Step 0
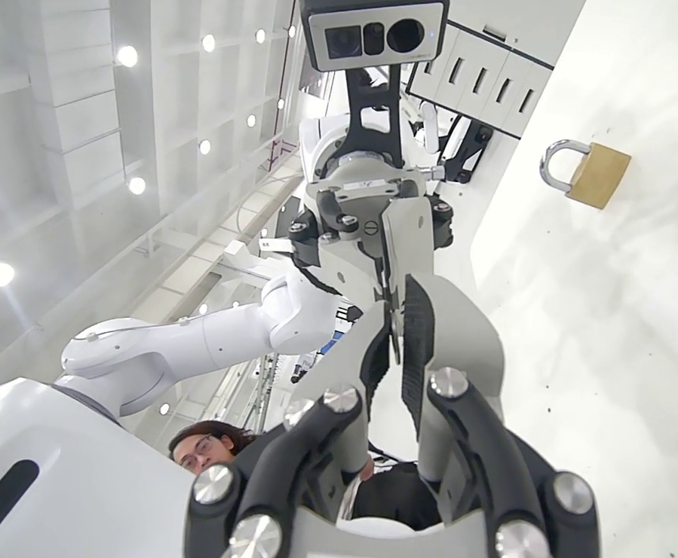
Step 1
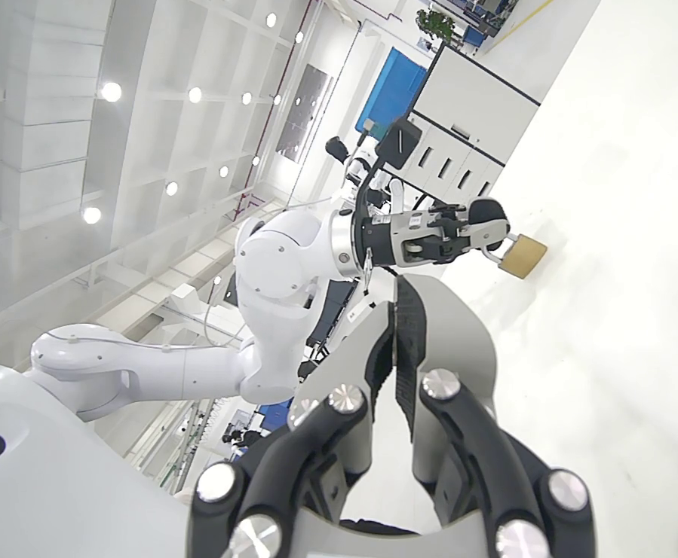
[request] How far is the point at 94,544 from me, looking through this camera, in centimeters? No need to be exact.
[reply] 34 centimeters.
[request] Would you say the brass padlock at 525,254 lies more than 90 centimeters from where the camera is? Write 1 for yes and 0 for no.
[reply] 0
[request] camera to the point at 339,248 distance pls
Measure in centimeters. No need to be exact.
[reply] 38 centimeters.
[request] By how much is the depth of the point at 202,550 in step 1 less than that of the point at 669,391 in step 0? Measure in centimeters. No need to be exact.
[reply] 10 centimeters.
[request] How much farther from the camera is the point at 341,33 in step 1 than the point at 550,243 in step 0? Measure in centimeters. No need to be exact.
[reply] 524 centimeters.
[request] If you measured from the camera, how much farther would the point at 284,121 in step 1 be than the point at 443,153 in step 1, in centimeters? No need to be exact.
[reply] 399 centimeters.
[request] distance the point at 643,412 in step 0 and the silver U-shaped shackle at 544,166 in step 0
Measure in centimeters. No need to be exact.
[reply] 20 centimeters.
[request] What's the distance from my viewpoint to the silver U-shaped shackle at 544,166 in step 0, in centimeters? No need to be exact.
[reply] 28 centimeters.
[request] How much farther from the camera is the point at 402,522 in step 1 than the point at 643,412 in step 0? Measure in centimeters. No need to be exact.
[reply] 24 centimeters.
